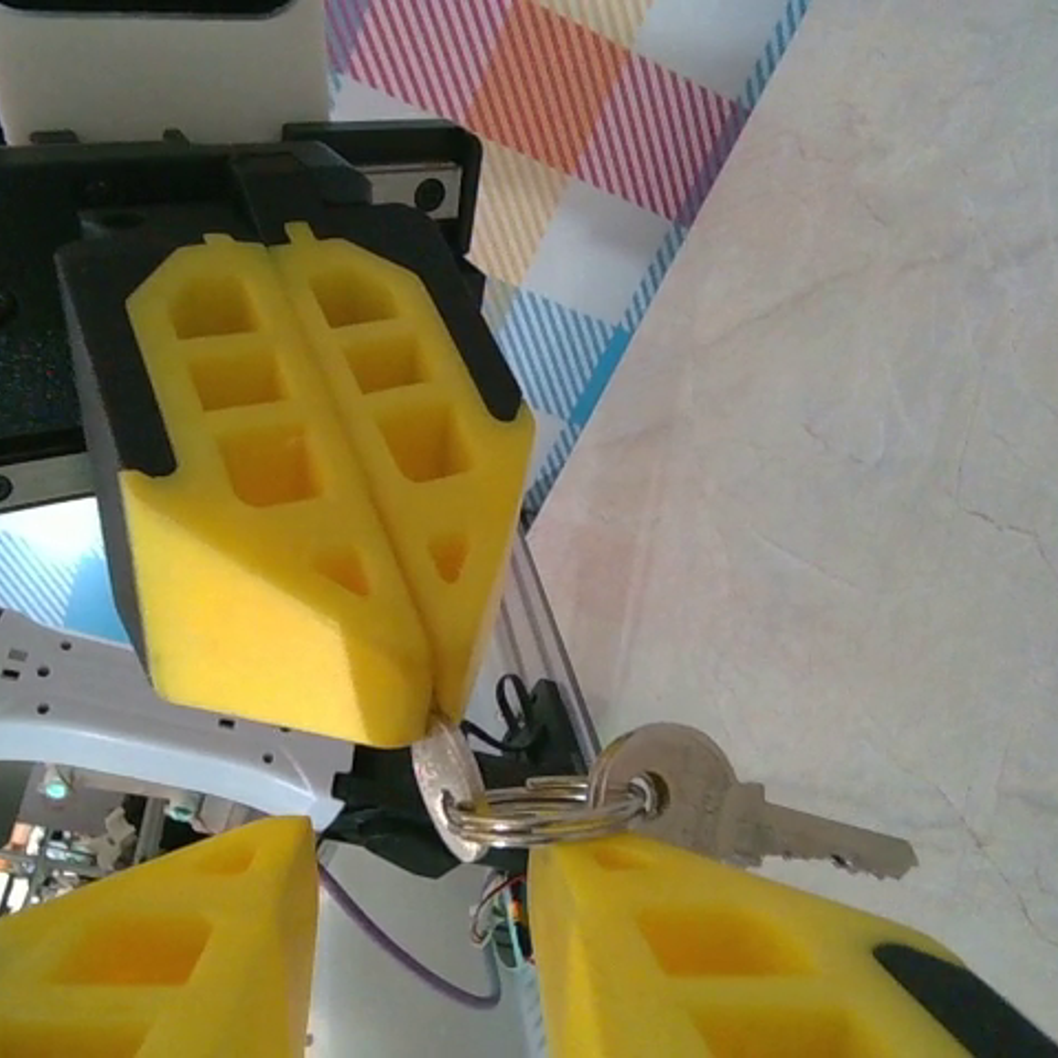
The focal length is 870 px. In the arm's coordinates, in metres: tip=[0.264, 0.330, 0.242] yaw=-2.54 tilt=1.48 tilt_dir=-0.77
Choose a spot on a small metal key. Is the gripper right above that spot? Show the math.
Small metal key: at (448, 772)
Spot straight below the gripper: (446, 865)
Offset right in the image ≈ 0.008 m
Offset up in the image ≈ 0.005 m
Image right, in the arm's axes = (cos(yaw), sin(yaw)) = (cos(-2.54), sin(-2.54)) = (-0.824, -0.566)
Image up, in the arm's axes = (-sin(yaw), cos(yaw)) = (0.566, -0.824)
Move = offset right × image right + offset up × image up = 0.008 × (-0.824, -0.566) + 0.005 × (0.566, -0.824) = (-0.004, -0.009) m
New position = tip + move = (0.264, 0.330) + (-0.004, -0.009) = (0.260, 0.321) m
Distance to move = √((-0.004)² + (-0.009)²) = 0.010 m
Lined up (within 0.02 m)? 0.010 < 0.02, so yes
